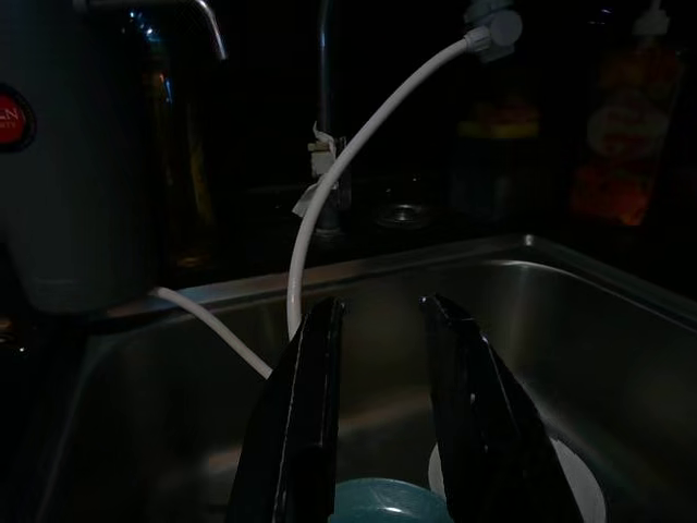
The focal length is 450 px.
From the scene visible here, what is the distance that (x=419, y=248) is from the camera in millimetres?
501

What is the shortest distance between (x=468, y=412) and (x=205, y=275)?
392 mm

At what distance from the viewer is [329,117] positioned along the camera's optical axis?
17.91 inches

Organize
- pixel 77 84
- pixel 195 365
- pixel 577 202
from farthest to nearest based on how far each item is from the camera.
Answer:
pixel 577 202 > pixel 195 365 > pixel 77 84

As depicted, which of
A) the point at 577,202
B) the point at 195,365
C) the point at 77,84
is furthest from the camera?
the point at 577,202

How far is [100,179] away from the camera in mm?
331

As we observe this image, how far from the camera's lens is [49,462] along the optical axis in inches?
10.25

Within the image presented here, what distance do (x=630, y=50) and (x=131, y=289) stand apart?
558 mm

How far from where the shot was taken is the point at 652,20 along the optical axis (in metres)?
0.467

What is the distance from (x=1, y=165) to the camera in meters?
0.303

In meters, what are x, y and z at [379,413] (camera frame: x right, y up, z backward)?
(0.031, -0.181, -0.511)

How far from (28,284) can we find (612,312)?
20.91 inches

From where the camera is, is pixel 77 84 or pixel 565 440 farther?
pixel 565 440

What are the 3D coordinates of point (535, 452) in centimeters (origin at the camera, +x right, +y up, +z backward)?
(2.7, -2.9, -6.6)

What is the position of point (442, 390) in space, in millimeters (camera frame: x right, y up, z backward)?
(18, -27, -90)

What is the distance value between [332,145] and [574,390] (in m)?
0.379

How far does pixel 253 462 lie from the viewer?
64 millimetres

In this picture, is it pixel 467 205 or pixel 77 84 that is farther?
pixel 467 205

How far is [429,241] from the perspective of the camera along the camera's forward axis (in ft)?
1.681

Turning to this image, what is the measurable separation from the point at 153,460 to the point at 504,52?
1.559ft

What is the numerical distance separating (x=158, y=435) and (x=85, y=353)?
97 millimetres

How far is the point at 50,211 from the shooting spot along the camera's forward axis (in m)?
0.320
